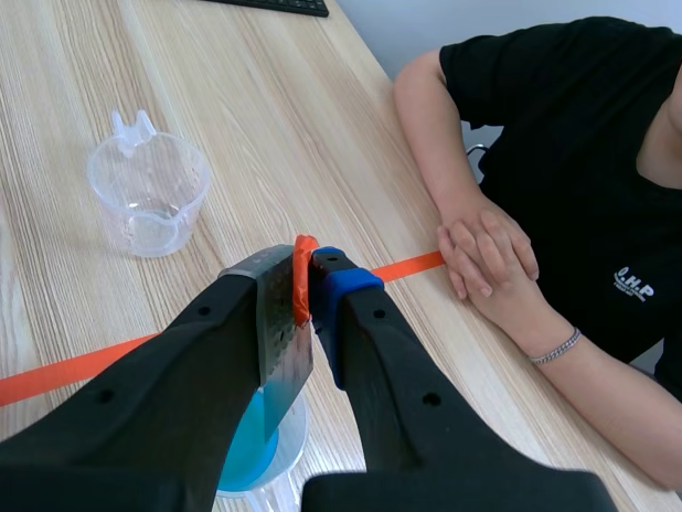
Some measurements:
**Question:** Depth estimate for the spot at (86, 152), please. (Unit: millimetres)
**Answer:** 441 mm

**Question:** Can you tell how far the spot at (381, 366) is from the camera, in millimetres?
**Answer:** 74 mm

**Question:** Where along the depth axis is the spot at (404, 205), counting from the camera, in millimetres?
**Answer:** 581 mm

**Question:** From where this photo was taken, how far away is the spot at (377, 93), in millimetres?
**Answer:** 695 mm

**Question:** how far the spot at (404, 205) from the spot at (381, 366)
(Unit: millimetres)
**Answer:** 520 mm

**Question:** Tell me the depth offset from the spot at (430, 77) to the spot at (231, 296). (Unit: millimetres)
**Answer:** -541 mm

